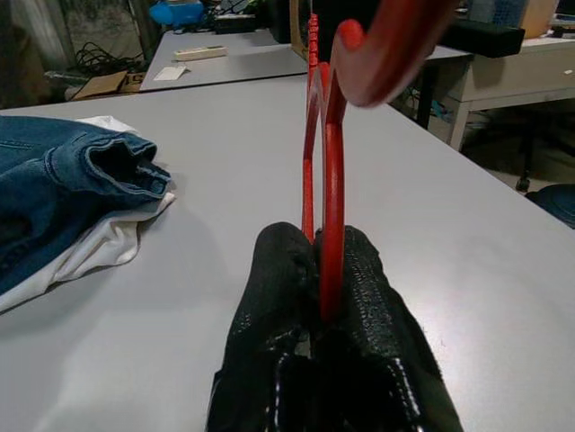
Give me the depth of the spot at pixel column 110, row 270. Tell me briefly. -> 0.274 metres, roughly.
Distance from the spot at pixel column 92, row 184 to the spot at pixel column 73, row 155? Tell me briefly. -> Just about 0.023 metres.
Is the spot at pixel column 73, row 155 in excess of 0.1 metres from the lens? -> Yes
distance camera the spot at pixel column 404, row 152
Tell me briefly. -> Looks like 0.415 metres.
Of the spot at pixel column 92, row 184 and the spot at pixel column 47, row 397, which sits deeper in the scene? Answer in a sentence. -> The spot at pixel column 92, row 184 is farther.
